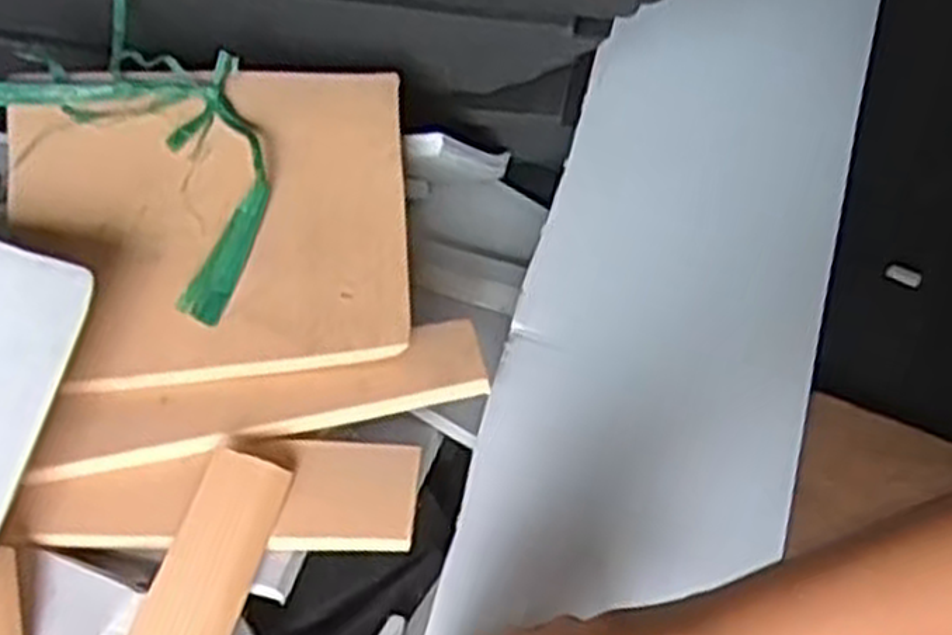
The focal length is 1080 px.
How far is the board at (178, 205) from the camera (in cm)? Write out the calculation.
Edges: (6, 226), (406, 226)
Physical size ≈ 20.4 cm
Size in pixels = 406 - 6 = 400 px
Distance = focal length × physical size / size in pixels = 1080 × 20.4 / 400 = 55.1 cm
